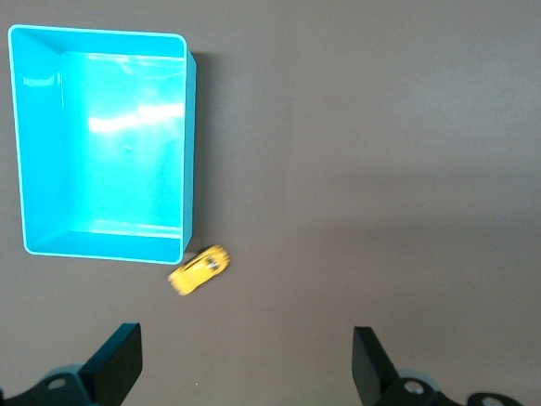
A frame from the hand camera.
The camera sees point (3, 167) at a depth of 0.611 metres.
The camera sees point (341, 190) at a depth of 0.607 metres.
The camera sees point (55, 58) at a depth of 0.565 metres.
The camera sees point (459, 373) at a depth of 0.662 metres.
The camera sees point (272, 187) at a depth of 0.608 metres.
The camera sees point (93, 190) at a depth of 0.618 metres.
